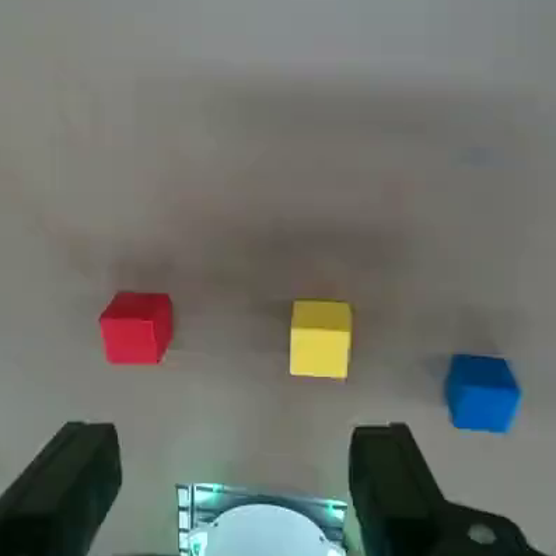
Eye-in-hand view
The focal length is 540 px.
Prompt: Suppose I rotate this shot 90° clockwise to make it portrait. Will the yellow cube at pixel (322,322) sit higher or lower in the frame than the red cube at pixel (136,321)?
[1] higher [2] lower
Response: [2]

Prompt: Would the left-right distance between the yellow cube at pixel (322,322) and the blue cube at pixel (482,385) start shrinking if the yellow cube at pixel (322,322) rolled toward the left of the picture?
[1] yes [2] no
Response: [2]

Prompt: Which way would you flick the red cube at pixel (136,321), left or right from the camera's view, to widen its gap to the blue cube at pixel (482,385)?
[1] left [2] right
Response: [1]

